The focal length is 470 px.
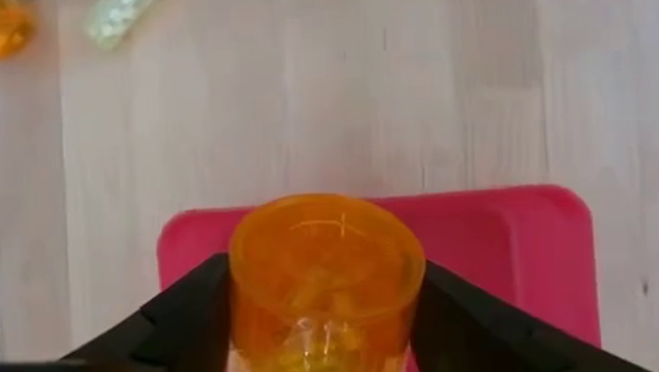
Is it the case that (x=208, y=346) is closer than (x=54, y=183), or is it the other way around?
(x=208, y=346)

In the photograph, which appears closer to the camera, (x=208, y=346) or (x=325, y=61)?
(x=208, y=346)

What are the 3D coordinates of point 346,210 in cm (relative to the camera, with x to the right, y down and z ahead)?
(0.3, 0.6, 10.6)

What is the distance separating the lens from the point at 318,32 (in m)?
0.278

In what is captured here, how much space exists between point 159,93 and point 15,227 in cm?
12.5

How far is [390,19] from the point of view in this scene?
278 millimetres

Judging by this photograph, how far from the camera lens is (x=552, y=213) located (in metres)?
0.215

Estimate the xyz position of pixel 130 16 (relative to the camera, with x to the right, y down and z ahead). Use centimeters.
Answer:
(-12.1, -10.3, 27.5)

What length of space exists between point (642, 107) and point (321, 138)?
0.179m

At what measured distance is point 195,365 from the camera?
69mm

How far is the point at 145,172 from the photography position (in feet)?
0.902

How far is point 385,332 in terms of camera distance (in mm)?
92

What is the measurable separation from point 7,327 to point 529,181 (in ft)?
1.074

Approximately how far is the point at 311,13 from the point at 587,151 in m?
0.175

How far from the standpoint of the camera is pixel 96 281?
0.892 ft

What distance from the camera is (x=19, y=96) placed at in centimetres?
27.7

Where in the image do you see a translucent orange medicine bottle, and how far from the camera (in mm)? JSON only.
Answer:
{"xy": [324, 313], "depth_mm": 89}

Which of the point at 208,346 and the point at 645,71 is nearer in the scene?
the point at 208,346
